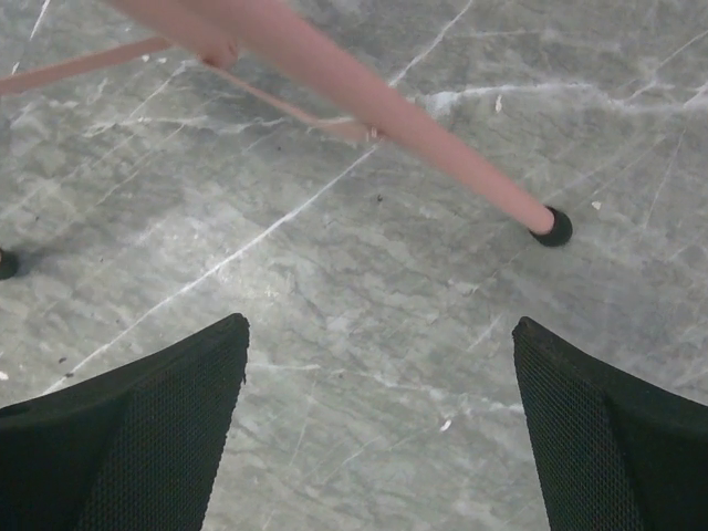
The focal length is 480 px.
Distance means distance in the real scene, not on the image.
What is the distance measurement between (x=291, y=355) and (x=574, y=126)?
0.208 metres

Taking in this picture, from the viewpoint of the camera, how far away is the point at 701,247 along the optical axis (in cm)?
24.3

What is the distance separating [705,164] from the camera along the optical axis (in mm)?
238

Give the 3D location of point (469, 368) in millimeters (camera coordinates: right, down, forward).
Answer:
(68, 60, 275)

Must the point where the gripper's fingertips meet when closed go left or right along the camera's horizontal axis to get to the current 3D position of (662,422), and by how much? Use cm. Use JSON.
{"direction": "right", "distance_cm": 3.6}

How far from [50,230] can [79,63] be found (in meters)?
0.103

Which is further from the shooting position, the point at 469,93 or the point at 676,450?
the point at 469,93

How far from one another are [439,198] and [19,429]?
23.0cm

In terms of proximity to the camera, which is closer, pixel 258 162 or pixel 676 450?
pixel 676 450

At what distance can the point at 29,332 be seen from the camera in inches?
12.91

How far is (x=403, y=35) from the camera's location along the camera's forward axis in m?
0.261

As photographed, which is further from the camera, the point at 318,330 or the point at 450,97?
the point at 318,330

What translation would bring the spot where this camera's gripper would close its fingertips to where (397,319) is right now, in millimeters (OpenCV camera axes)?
(18, 13, 131)

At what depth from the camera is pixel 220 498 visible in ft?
1.036

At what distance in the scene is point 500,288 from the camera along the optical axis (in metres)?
0.267

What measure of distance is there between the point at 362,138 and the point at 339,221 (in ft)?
0.160

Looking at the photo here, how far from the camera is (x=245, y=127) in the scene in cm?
28.4

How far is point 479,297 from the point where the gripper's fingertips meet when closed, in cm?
13.6

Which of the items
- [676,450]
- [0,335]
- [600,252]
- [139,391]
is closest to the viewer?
[676,450]

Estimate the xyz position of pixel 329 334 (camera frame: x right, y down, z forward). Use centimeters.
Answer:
(-1.4, 4.1, 28.9)

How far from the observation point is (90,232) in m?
0.311

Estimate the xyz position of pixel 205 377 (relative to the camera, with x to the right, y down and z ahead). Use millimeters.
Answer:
(-36, 27, 120)

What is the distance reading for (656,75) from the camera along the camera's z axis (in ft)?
0.781

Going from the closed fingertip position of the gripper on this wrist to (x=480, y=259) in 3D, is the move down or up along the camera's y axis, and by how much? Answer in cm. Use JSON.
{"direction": "up", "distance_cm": 2.1}

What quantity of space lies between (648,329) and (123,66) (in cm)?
34.0

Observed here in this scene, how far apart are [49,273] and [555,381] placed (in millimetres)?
322

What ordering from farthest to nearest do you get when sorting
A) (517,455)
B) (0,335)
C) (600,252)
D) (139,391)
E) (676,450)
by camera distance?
(0,335)
(517,455)
(600,252)
(139,391)
(676,450)
